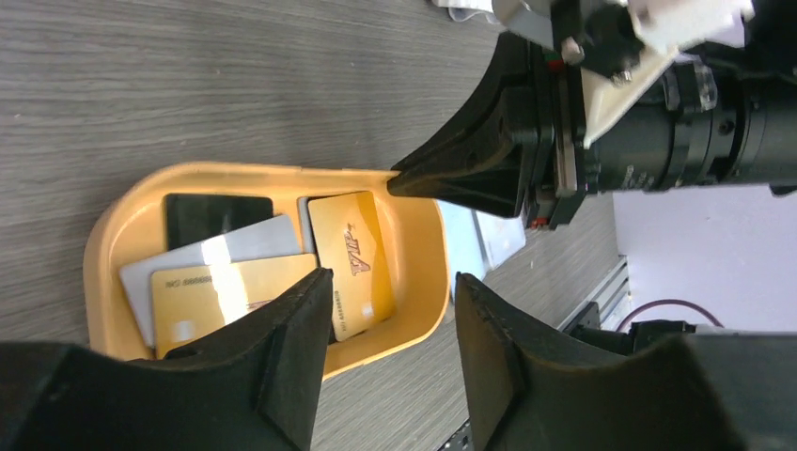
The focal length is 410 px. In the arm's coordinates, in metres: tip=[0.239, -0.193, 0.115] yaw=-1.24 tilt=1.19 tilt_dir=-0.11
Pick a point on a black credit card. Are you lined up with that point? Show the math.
Black credit card: pixel (203, 215)
Going straight down, the gripper lands at: (262, 277)
Gap right in the picture ≈ -0.032 m
Gap up in the picture ≈ 0.029 m
Picture right, in the arm's axes = (cos(yaw), sin(yaw)) = (cos(-1.24), sin(-1.24)) = (0.325, -0.946)
Picture up, in the arm's axes = (-sin(yaw), cos(yaw)) = (0.946, 0.325)
Move = gap right × picture right + gap up × picture up = -0.032 × (0.325, -0.946) + 0.029 × (0.946, 0.325) = (0.017, 0.040) m
New position = tip + move = (0.239, -0.193) + (0.017, 0.040) = (0.256, -0.153) m
Distance to move = √(0.017² + 0.040²) = 0.043 m
Lined up (within 0.02 m)? 0.043 ≥ 0.02, so no
